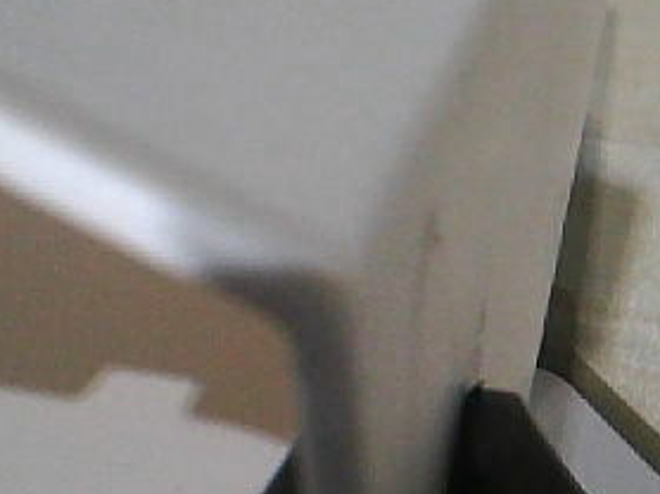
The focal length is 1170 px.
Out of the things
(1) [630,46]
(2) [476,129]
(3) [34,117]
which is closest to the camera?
(3) [34,117]

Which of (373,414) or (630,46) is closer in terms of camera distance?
(373,414)

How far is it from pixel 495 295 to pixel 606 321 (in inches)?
29.26

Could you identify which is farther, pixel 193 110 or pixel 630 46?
pixel 630 46

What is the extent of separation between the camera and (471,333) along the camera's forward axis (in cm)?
12.2

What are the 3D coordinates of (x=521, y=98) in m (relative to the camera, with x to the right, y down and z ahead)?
(0.022, -0.017, 0.132)

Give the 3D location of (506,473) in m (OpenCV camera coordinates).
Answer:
(0.015, 0.020, 0.103)

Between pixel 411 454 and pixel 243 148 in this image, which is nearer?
pixel 243 148

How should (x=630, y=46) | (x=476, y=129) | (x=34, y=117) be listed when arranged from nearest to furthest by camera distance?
1. (x=34, y=117)
2. (x=476, y=129)
3. (x=630, y=46)

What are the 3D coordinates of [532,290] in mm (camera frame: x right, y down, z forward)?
(35, 8, 201)

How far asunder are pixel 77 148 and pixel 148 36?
0.014 meters

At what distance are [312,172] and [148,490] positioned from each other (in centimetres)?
19.5

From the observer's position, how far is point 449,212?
0.096 meters

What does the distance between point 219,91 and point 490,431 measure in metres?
0.049

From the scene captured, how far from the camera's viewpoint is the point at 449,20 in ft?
0.296

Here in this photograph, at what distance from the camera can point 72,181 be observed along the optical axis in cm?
6.7

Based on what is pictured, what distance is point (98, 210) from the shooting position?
0.067 m

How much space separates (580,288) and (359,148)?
2.668ft

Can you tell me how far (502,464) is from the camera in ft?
0.345

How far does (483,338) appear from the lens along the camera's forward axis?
0.134 meters

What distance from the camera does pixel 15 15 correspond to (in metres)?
0.080

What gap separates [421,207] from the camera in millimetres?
84
